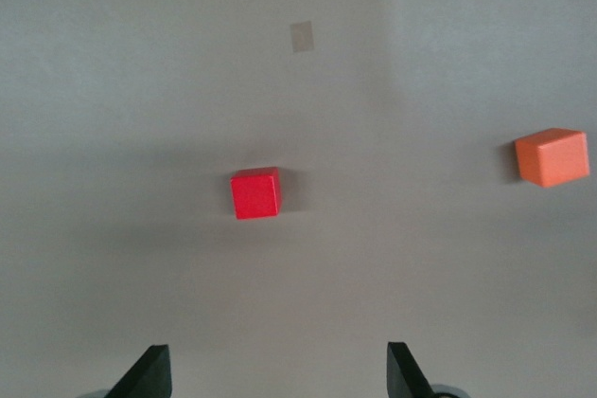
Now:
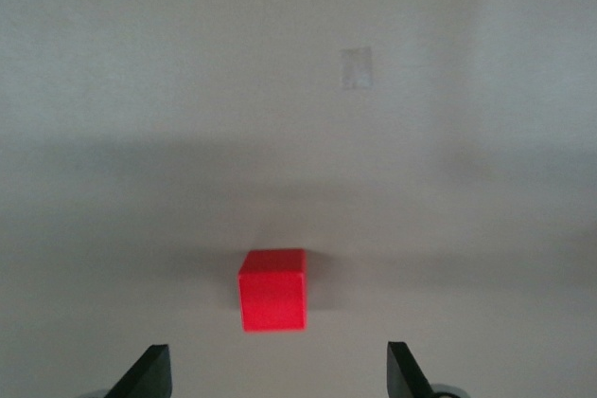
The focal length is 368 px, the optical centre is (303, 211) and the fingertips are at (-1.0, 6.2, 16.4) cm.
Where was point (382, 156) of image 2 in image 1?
[327, 97]
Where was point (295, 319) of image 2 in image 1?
[271, 209]
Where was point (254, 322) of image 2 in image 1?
[244, 212]
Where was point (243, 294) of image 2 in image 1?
[234, 192]
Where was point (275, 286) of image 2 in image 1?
[256, 186]
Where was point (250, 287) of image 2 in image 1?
[239, 187]
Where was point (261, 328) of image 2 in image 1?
[249, 216]
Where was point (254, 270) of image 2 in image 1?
[241, 176]
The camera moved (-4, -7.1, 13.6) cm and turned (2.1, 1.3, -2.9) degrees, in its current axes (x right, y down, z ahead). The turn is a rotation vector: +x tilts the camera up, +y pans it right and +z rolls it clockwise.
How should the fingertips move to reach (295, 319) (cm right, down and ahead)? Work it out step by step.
Match in image 1: (271, 209)
Lens distortion: small
Corrected for the turn = (271, 209) rotated by (-2.1, -1.3, 2.9) degrees = (262, 221)
Disparity in y = 221 - 319 = -98 px
Pixels from centre = 221 - 211 = 10 px
Depth = (focal length * move down - pixels from centre * move ahead) / disparity = (368 * (-7.1) - 10 * 13.6) / (-98) = (-2612.8 - 136) / (-98) = -2748.8 / (-98) = 28.0 cm
Right of the camera = (x - centre x) * depth / focal length = (295 - 303) * 28.0 / 368 = -0.6 cm
Down from the camera = (y - centre y) * depth / focal length = (319 - 211) * 28.0 / 368 = 8.2 cm
From the fingertips = (right, down, depth) - fingertips = (-0.6, 8.2, 28.0) - (-1.0, 6.2, 16.4) = (0.4, 2.0, 11.6) cm
Would the fingertips close on that exact spot? no
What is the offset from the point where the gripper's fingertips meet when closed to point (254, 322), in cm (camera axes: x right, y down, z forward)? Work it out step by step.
Match in image 1: (244, 212)
Lens distortion: small
Corrected for the turn = (244, 212) rotated by (-2.1, -1.3, 2.9) degrees = (235, 222)
Disparity in y = 222 - 322 = -100 px
Pixels from centre = 222 - 211 = 11 px
Depth = (focal length * move down - pixels from centre * move ahead) / disparity = (368 * (-7.1) - 11 * 13.6) / (-100) = (-2612.8 - 149.6) / (-100) = -2762.4 / (-100) = 27.6 cm
Right of the camera = (x - centre x) * depth / focal length = (254 - 303) * 27.6 / 368 = -3.7 cm
Down from the camera = (y - centre y) * depth / focal length = (322 - 211) * 27.6 / 368 = 8.3 cm
From the fingertips = (right, down, depth) - fingertips = (-3.7, 8.3, 27.6) - (-1.0, 6.2, 16.4) = (-2.7, 2.1, 11.2) cm
Would the fingertips close on that exact spot? no
